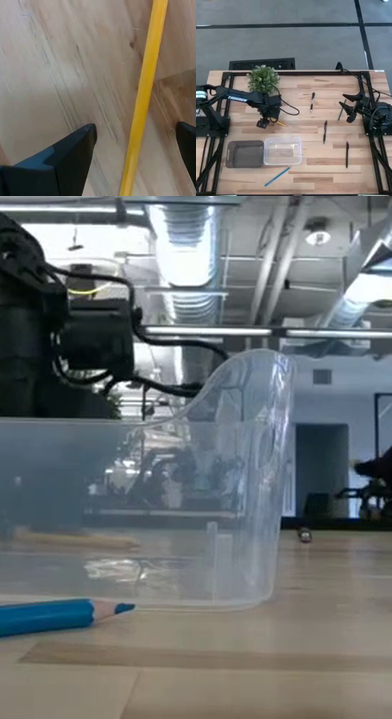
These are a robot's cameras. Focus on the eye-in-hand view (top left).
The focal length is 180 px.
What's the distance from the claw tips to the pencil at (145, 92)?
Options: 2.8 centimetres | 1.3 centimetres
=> 2.8 centimetres
